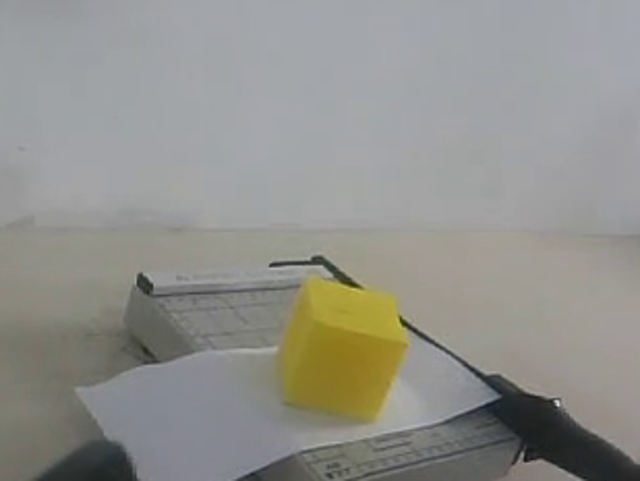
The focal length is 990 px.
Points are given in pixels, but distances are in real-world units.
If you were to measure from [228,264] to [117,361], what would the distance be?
19.8cm

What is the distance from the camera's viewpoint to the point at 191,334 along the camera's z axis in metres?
0.649

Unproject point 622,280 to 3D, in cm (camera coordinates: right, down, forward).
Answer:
(34.5, 4.6, 111.8)

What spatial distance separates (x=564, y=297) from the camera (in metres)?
1.016

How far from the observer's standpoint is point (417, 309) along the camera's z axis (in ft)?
2.880

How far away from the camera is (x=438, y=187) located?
104.2cm

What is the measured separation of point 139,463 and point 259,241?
1.231 ft

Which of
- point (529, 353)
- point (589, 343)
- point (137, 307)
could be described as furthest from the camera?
point (589, 343)

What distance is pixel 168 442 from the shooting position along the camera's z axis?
56.3 cm

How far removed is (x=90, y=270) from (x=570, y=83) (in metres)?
0.573

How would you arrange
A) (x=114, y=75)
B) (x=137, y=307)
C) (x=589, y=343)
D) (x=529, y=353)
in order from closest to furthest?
(x=137, y=307), (x=114, y=75), (x=529, y=353), (x=589, y=343)

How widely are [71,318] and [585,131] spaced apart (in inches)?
26.26

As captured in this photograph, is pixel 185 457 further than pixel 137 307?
No

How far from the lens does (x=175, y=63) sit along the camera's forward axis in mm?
785

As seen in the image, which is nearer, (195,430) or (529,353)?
(195,430)

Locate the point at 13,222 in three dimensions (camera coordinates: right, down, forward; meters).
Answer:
(-0.232, -0.013, 0.779)

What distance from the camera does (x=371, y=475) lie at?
57.0cm

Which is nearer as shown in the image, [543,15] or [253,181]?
[253,181]

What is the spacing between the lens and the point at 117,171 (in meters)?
0.809

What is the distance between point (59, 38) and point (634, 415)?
0.544 metres

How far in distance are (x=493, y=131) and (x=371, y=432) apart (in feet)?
1.681

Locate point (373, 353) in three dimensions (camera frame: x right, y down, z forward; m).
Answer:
(0.033, 0.068, 0.598)

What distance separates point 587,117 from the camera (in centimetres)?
111.7
